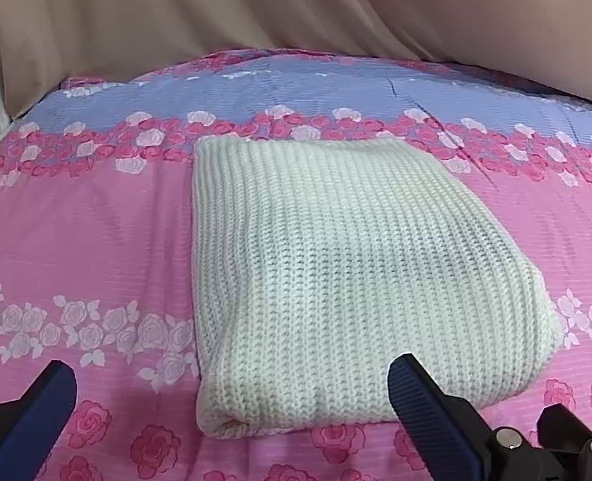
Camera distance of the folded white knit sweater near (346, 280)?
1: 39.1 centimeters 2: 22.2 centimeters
2: 22.2 centimeters
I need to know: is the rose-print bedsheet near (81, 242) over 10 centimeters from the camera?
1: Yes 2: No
1: Yes
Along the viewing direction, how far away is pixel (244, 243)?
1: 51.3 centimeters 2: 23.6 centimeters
2: 23.6 centimeters
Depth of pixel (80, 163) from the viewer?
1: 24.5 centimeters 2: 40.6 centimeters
2: 40.6 centimeters
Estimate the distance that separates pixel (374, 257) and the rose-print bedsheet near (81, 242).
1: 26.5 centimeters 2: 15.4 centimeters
1: 26.5 centimeters
